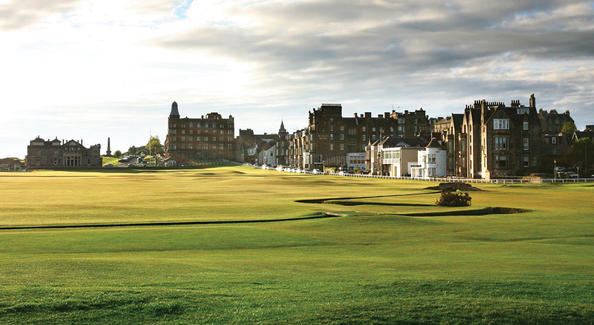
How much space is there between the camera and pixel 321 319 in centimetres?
1093

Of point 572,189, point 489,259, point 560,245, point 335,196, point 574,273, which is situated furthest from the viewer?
point 572,189

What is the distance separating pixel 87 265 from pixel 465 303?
38.5 ft

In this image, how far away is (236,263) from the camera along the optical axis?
19023mm

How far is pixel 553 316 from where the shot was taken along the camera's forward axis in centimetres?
1156

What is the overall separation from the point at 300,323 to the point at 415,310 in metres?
2.52

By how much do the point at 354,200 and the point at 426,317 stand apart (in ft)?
140

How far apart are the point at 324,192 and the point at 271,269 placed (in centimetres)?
4742

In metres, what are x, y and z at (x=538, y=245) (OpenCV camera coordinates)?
(10.69, 3.67, 24.83)

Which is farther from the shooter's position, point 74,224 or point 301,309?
point 74,224

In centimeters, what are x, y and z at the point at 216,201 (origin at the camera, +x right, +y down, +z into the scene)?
(-725, 358, 5005)

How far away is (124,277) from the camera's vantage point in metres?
15.6

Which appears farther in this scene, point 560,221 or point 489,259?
point 560,221

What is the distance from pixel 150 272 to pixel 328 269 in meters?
5.58

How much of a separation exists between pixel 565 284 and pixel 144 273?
38.3 ft

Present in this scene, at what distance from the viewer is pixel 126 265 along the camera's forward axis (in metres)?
18.1

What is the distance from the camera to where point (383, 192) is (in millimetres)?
67842

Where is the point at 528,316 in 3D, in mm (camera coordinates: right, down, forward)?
(4714, 3147, 11486)

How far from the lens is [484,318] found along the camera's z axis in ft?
36.9

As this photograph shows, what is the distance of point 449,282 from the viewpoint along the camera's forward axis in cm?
1480

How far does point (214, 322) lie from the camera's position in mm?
10922

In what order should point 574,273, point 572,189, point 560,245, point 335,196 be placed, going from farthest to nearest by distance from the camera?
point 572,189 > point 335,196 > point 560,245 > point 574,273

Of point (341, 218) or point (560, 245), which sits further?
point (341, 218)
